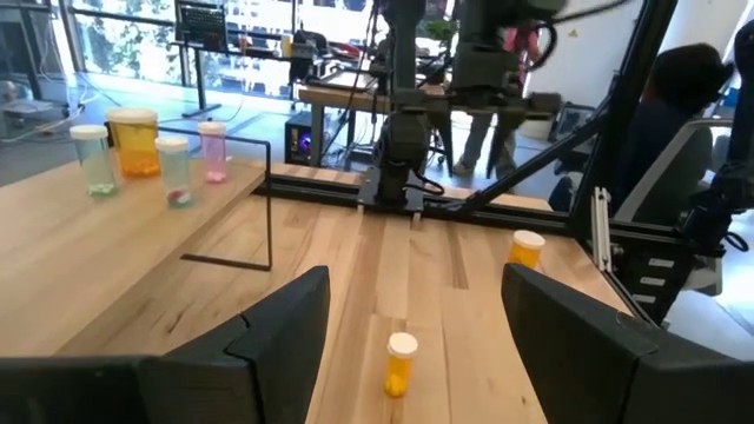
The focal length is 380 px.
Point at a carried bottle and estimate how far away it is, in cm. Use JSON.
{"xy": [171, 145], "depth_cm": 33.2}
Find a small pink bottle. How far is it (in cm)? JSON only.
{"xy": [210, 128], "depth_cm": 39.3}
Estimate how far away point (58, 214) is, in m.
0.314
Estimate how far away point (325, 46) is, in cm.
347.6
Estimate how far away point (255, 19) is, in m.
3.883
